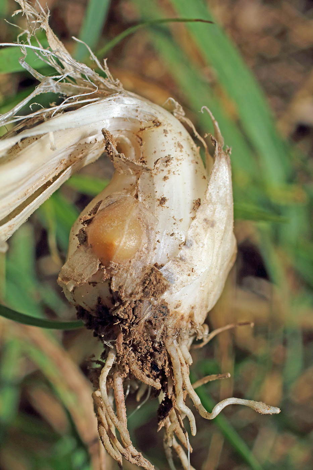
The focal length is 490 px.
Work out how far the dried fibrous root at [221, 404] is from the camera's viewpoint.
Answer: From where the picture was taken, the dried fibrous root at [221, 404] is about 7.3 cm away.
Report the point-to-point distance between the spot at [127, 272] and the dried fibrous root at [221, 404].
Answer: The spot at [127, 272] and the dried fibrous root at [221, 404] sit about 2.4 cm from each other.
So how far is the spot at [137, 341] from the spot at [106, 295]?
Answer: distance from the spot at [137, 341] to the spot at [106, 295] is roughly 0.8 cm
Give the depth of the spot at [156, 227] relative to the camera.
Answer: From the viewpoint of this photo, the spot at [156, 227] is 7.5 cm away.
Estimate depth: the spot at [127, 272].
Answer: The distance between the lens and the spot at [127, 272] is 7.3 cm.
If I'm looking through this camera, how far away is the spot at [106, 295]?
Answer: Judging by eye, the spot at [106, 295] is 7.6 cm from the camera.
